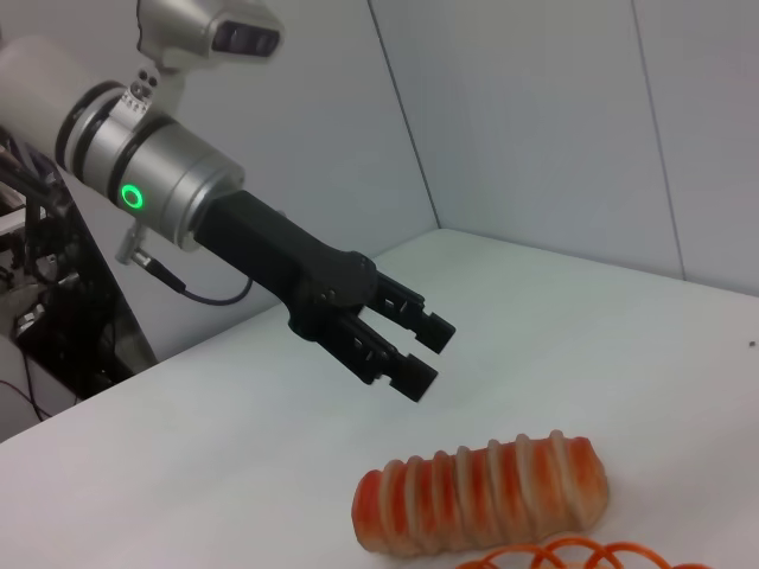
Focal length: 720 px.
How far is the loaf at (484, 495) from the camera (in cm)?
40.5
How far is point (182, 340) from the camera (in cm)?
87.0
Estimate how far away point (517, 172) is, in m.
0.758
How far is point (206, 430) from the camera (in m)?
0.652
